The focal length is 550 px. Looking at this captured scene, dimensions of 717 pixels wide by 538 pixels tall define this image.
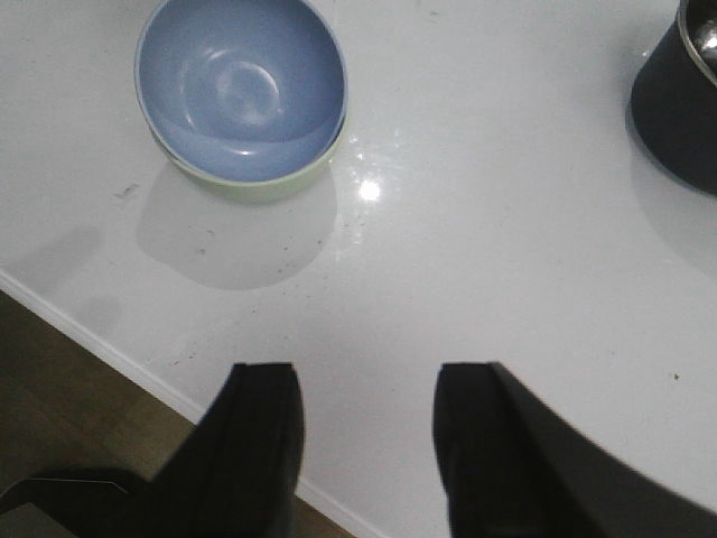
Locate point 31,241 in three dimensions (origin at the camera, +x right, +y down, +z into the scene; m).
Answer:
(-0.222, -0.010, 0.383)

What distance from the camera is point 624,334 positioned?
0.382 meters

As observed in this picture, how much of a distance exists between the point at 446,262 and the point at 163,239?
202 millimetres

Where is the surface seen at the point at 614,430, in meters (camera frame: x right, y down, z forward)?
(0.165, 0.111, 0.353)

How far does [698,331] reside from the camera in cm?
38.7

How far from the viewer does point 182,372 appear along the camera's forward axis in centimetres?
35.1

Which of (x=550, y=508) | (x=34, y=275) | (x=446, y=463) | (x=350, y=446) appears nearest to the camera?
(x=550, y=508)

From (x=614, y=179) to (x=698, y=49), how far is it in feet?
0.449

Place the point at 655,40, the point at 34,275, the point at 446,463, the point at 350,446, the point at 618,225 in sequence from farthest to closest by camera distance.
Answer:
the point at 655,40 → the point at 618,225 → the point at 34,275 → the point at 350,446 → the point at 446,463

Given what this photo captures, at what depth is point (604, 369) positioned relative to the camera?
37.0 cm

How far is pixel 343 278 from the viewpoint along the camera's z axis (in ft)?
1.266

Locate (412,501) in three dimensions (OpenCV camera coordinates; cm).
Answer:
(3.4, 14.5, 32.8)

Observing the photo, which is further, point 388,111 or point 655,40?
point 655,40

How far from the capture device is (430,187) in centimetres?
42.3

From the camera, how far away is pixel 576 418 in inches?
13.97

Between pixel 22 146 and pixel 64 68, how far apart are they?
77mm

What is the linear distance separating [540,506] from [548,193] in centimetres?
38.0

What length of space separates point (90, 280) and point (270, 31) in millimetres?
213

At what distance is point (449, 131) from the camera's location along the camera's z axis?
447mm

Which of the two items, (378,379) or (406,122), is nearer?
(378,379)

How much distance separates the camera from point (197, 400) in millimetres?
344

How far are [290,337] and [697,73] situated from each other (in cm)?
32.9
